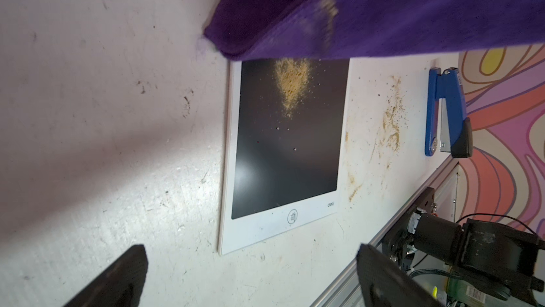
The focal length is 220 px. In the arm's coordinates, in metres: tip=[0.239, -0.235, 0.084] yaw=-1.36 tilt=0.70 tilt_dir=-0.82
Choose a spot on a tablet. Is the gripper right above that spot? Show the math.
Tablet: pixel (288, 100)
Going straight down, the gripper lands at: (188, 200)
Gap right in the image: about 0.091 m
Gap up in the image: about 0.064 m
Image right, in the arm's axes = (cos(yaw), sin(yaw)) = (cos(-1.36), sin(-1.36)) = (0.209, -0.978)
Image up, in the arm's axes = (-sin(yaw), cos(yaw)) = (0.978, 0.209)
Move = gap right * image right + gap up * image up = 0.091 * (0.209, -0.978) + 0.064 * (0.978, 0.209) = (0.082, -0.076) m
Target = tip + move = (0.239, -0.235) + (0.082, -0.076) = (0.321, -0.311) m
Length of the move = sqrt(0.082^2 + (-0.076)^2) = 0.112 m
Lined up (within 0.02 m)? 0.112 >= 0.02, so no
